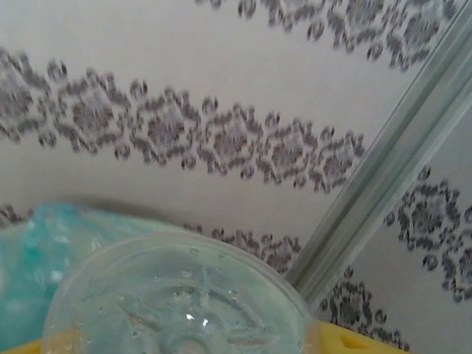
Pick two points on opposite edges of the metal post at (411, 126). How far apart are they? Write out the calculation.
Physical span ~ 5.0 cm
Edges: (392, 114), (440, 146)
Apparent span = sqrt((440 - 392)**2 + (146 - 114)**2) = 58 px
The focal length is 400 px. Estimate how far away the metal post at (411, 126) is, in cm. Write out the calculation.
Depth = focal length * physical span / apparent span = 400 * 5.0 / 58 = 34.5 cm
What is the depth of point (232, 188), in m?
0.38
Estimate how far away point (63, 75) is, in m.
0.28
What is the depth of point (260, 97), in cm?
33.1
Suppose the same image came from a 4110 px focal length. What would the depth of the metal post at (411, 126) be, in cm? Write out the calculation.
Depth = focal length * physical span / apparent span = 4110 * 5.0 / 58 = 354.3 cm
